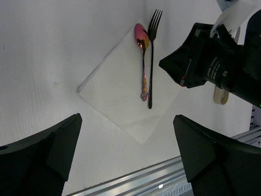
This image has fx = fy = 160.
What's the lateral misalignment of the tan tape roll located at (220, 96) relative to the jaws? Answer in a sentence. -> Compared with the fingertips, the tan tape roll located at (220, 96) sits off to the side by 11.2 inches to the right.
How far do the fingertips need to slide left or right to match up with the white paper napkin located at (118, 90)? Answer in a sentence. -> The TCP must translate sideways to align with the white paper napkin located at (118, 90), by 0.8 inches to the left.
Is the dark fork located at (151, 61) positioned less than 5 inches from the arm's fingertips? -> no
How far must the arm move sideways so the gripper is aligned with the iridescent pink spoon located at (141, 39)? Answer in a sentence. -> The arm's lateral step to align the jaws with the iridescent pink spoon located at (141, 39) is 1.1 inches to the right.
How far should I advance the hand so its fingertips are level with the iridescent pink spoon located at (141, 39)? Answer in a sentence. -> The gripper's remaining advance to be level with the iridescent pink spoon located at (141, 39) is 8.6 inches.
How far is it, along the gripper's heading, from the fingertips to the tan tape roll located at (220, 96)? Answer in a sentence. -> Only counting the approach direction, the tan tape roll located at (220, 96) is forward of the fingertip plane by 9.4 inches.
